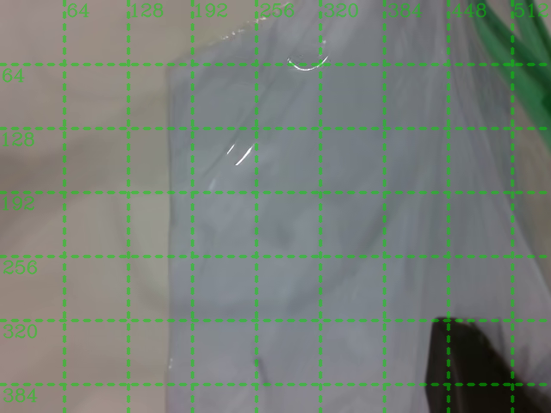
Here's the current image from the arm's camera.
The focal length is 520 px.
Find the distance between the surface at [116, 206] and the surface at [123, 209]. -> Approximately 0.3 inches.
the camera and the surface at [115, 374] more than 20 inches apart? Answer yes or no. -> No.
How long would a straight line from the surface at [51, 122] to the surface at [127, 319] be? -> Approximately 8.2 inches.
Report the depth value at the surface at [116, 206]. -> Approximately 13.6 inches.
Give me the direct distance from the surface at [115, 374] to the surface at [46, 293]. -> Approximately 3.4 inches.
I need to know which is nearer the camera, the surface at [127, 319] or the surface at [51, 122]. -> The surface at [127, 319].
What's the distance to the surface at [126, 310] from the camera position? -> Approximately 11.8 inches.
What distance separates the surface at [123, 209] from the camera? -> Approximately 13.5 inches.
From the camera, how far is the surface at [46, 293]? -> Approximately 13.2 inches.
